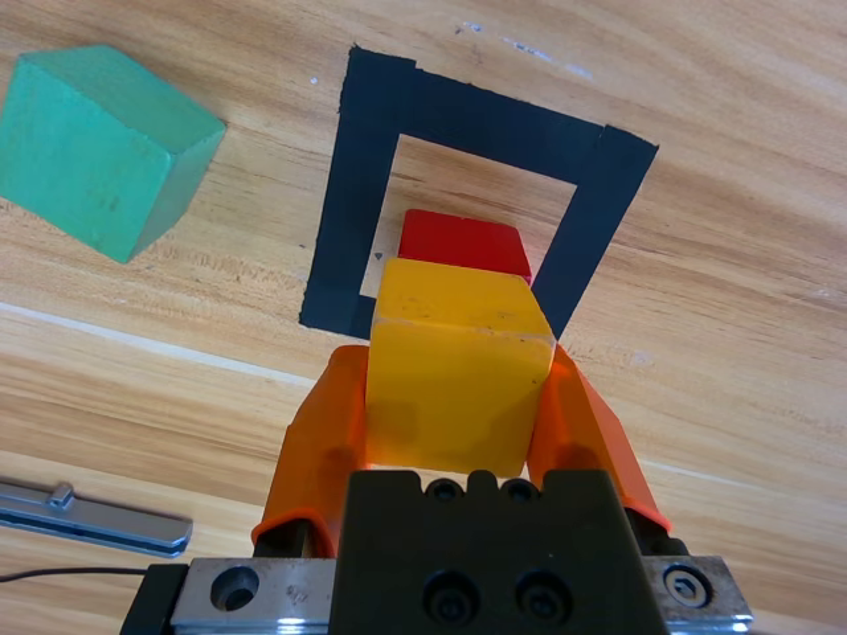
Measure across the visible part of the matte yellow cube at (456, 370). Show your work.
Physical size ≈ 4.1 cm
Opposite edges: (369, 358), (543, 383)
Apparent size = sqrt((543 - 369)^2 + (383 - 358)^2) = 176 px
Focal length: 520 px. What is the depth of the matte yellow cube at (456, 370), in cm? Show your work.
Depth = focal length * physical size / apparent size = 520 * 4.1 / 176 = 12.1 cm
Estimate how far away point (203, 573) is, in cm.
7.8
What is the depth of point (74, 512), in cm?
26.4
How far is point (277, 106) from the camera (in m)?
0.165
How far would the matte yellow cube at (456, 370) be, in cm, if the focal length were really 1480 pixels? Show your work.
Depth = focal length * physical size / apparent size = 1480 * 4.1 / 176 = 34.5 cm
